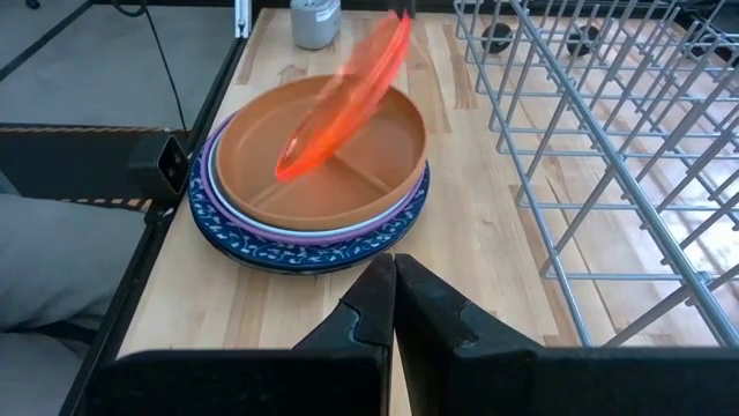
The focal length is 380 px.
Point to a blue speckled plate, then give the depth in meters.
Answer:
(289, 257), 0.277 meters

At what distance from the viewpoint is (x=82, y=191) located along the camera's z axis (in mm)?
1461

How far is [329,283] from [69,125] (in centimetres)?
199.9

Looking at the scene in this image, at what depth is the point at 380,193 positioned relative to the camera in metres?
0.296

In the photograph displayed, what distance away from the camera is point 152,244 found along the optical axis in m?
0.320

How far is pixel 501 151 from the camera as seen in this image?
16.39 inches

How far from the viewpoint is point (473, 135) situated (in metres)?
0.433

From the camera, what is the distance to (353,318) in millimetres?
68

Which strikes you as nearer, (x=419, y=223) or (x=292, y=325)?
(x=292, y=325)

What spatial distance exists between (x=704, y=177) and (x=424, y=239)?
1.056 feet

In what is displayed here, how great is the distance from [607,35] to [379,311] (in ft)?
2.321

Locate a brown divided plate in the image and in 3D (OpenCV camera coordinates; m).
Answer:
[370, 150], at (0.001, -0.049, 0.338)

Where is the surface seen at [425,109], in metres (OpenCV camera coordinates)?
(0.070, -0.118, 0.463)

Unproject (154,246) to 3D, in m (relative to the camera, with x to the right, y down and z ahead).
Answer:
(-0.182, 0.035, 0.319)

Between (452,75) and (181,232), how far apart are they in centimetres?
39.2

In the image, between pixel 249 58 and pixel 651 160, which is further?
pixel 249 58

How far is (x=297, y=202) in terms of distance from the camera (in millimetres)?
305

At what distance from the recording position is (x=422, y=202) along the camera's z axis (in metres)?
0.318
